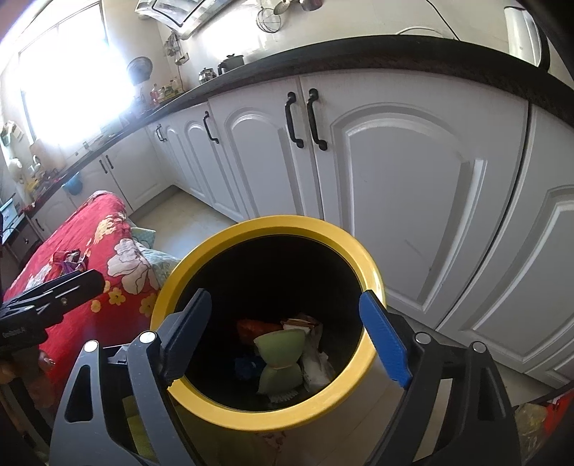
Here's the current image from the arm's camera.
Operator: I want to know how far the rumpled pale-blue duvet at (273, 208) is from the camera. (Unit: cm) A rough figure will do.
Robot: I don't see any rumpled pale-blue duvet in this image.
Operator: If I drew a straight line from point (413, 98) to the yellow-rimmed trash bin at (373, 272), how long would it be? (Unit: cm) A rough figure will do.
Robot: roughly 25 centimeters
Operator: distance the tiled floor at (179, 219) and point (413, 347)
(Unit: cm) A rough figure will do.
Robot: It's about 156 centimeters.
Operator: Please tell me the depth of point (456, 141) as seen from the camera. (Unit: cm) A rough figure will do.
Robot: 22 centimeters from the camera.
